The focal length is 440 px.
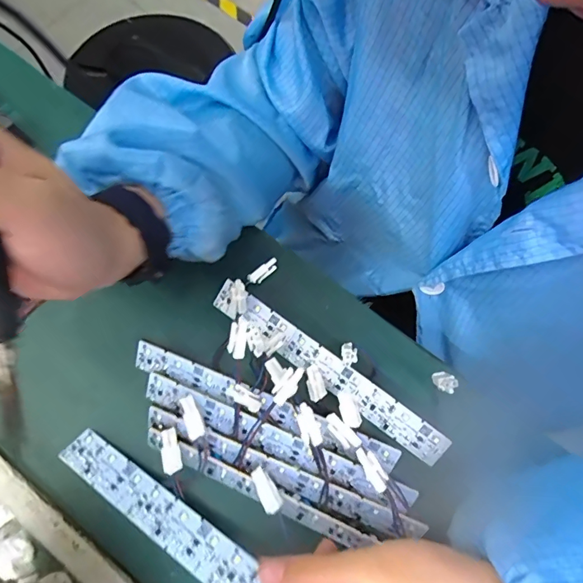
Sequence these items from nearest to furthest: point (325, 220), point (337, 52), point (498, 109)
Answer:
point (498, 109)
point (337, 52)
point (325, 220)

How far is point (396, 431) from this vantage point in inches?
11.94

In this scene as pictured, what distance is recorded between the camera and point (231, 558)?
0.803ft

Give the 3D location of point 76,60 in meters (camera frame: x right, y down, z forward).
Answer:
(-0.377, -0.405, 0.770)

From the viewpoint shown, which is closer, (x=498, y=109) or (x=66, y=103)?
(x=498, y=109)

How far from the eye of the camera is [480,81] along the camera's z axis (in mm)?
234

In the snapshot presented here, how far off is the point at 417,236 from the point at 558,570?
0.237 metres

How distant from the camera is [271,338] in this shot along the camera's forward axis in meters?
0.322

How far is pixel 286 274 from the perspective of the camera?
13.72 inches

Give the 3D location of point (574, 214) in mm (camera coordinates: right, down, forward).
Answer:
(148, -41, 230)

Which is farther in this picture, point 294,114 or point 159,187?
point 294,114

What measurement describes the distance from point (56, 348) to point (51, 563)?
13.6 cm

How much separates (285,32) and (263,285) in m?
0.200

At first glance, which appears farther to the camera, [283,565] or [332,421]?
[332,421]

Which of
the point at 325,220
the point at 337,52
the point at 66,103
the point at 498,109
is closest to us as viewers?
the point at 498,109

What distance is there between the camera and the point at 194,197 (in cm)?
26.6

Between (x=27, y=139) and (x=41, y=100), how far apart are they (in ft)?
1.537

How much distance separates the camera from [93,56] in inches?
30.33

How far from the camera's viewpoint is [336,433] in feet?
0.917

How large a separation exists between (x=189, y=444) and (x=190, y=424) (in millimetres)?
16

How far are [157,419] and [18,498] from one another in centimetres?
10.0

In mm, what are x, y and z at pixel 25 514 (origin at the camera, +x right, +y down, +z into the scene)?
(-171, 144, 283)

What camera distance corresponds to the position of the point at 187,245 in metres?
0.288
